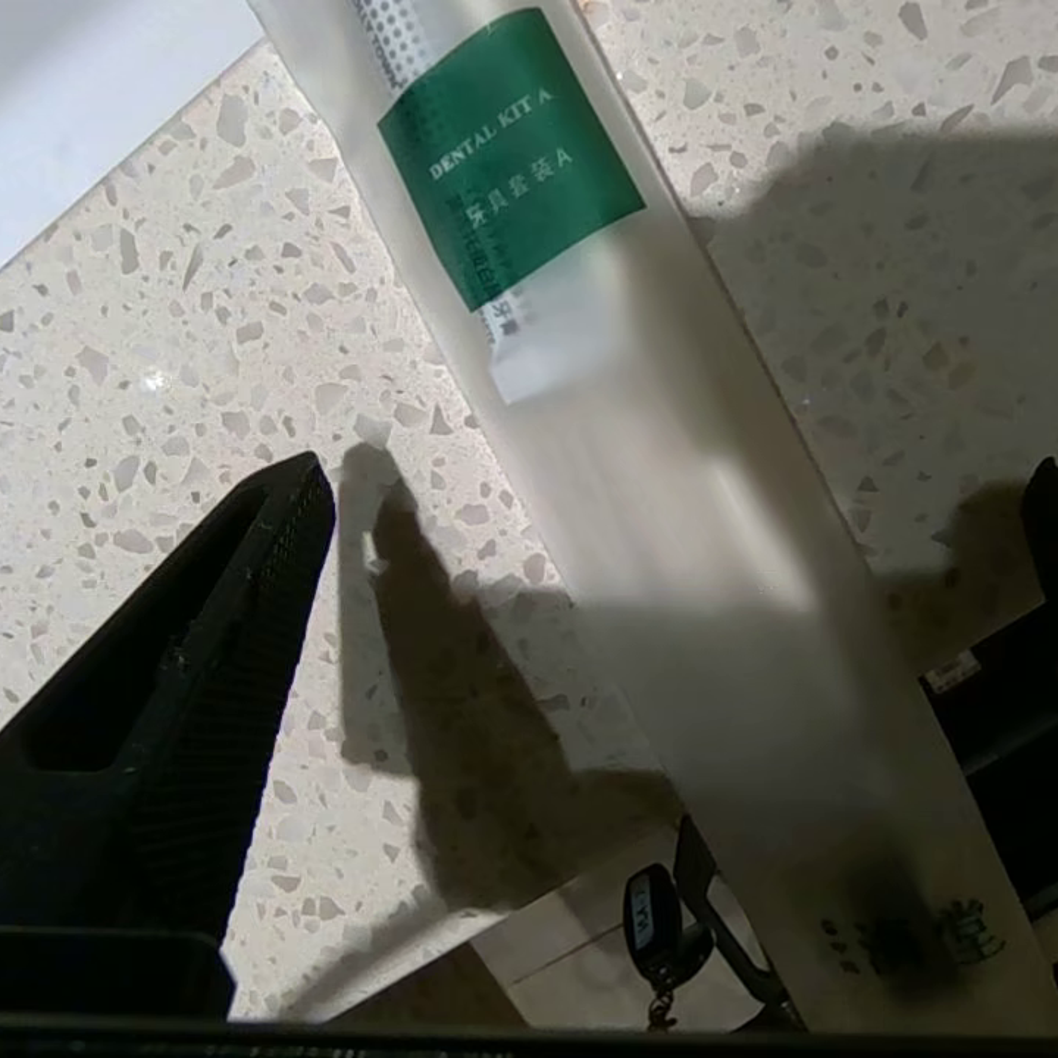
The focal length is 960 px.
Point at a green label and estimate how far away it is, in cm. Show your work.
Position in the image: (507, 159)
Edge pixels: (448, 55), (555, 256)
Apparent size = √((555 − 448)² + (256 − 55)²) = 228 px
Physical size ≈ 2.8 cm
Distance from the camera = focal length × physical size / apparent size = 960 × 2.8 / 228 = 11.8 cm
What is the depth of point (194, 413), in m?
0.144
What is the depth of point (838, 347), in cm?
12.9
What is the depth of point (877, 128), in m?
0.124
